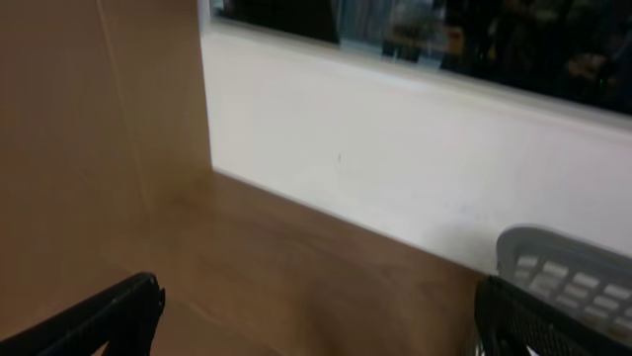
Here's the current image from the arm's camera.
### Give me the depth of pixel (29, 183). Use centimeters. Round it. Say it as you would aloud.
forty-seven centimetres

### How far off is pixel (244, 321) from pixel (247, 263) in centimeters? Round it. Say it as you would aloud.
thirteen centimetres

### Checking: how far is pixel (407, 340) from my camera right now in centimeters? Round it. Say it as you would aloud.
fifty-seven centimetres

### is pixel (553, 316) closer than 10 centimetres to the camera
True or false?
true

